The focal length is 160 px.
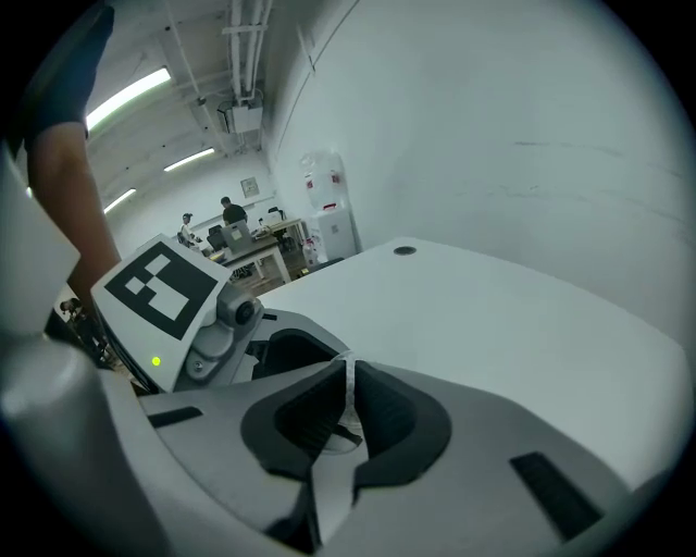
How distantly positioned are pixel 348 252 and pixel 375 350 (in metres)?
1.25

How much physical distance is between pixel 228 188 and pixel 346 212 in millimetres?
4661

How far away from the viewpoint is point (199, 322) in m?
0.07

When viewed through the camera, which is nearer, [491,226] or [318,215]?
[491,226]

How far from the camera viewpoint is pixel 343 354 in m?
0.15

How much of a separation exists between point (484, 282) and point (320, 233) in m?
1.16

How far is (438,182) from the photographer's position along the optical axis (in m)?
0.57

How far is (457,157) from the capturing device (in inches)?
17.92

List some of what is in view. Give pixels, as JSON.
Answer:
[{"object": "lid", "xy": [349, 385]}]

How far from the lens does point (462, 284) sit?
29.9 centimetres

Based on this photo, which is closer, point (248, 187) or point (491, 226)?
point (491, 226)

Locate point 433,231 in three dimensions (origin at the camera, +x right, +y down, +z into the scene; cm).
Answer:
(38.8, -22.4, 70.7)

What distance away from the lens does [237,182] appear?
3.77 metres

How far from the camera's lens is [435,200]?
627 millimetres

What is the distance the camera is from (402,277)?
1.206 ft

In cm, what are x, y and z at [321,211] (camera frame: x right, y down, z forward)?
(-23.5, -54.3, 125.5)

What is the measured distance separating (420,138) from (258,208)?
16.838 ft

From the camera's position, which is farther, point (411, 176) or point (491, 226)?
point (411, 176)
